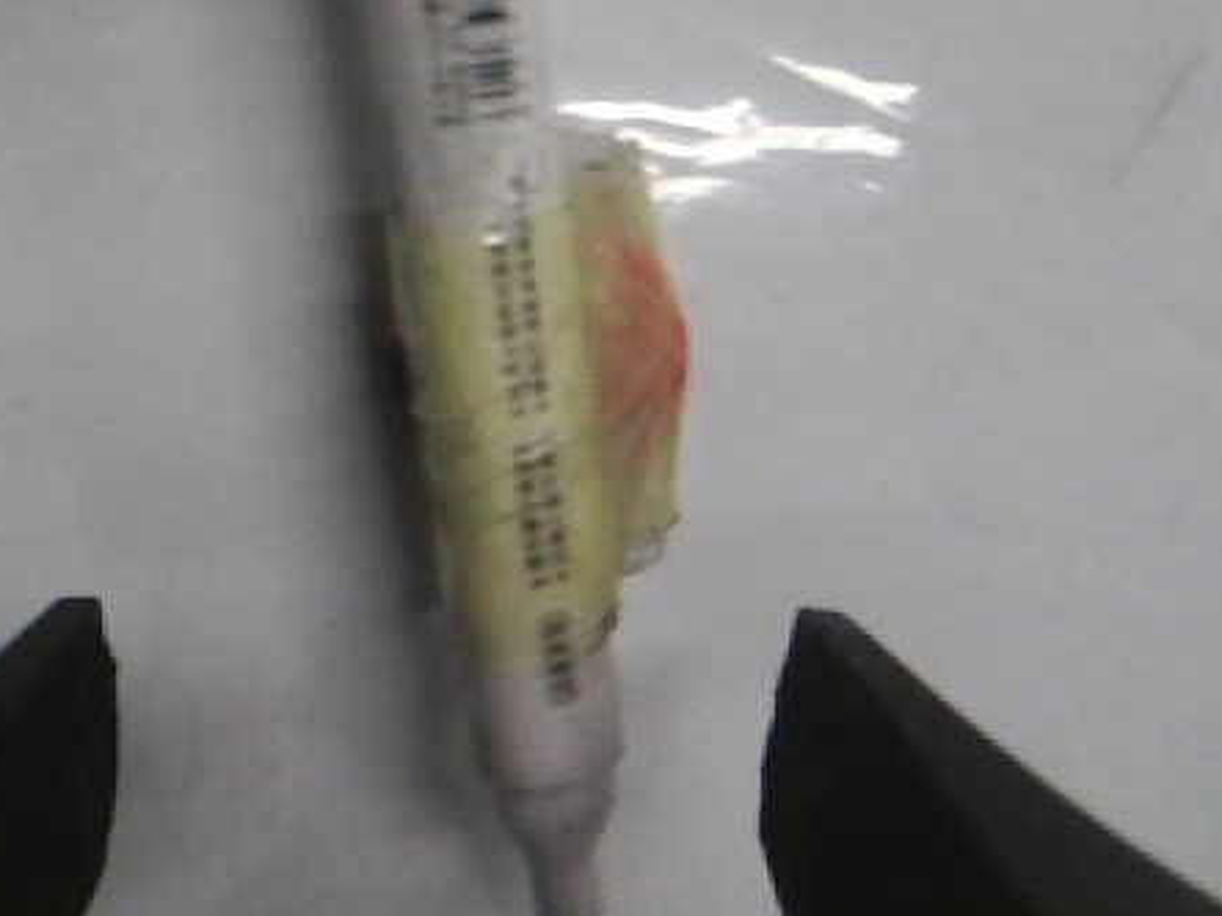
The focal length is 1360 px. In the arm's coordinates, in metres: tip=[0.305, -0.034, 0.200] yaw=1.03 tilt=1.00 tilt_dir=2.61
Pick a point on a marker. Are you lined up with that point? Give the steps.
Marker: at (531, 542)
Going straight down, the gripper lands at: (431, 885)
Error right in the picture ~ 0.009 m
Error up in the picture ~ 0.017 m
Picture right, in the arm's axes = (cos(yaw), sin(yaw)) = (cos(1.03), sin(1.03)) = (0.515, 0.857)
Picture up, in the arm's axes = (-sin(yaw), cos(yaw)) = (-0.857, 0.515)
Move = error right * picture right + error up * picture up = 0.009 * (0.515, 0.857) + 0.017 * (-0.857, 0.515) = (-0.010, 0.016) m
New position = tip + move = (0.305, -0.034) + (-0.010, 0.016) = (0.295, -0.018) m
Distance to move = sqrt((-0.010)**2 + 0.016**2) = 0.019 m
Lined up (within 0.02 m)? 0.019 < 0.02, so yes
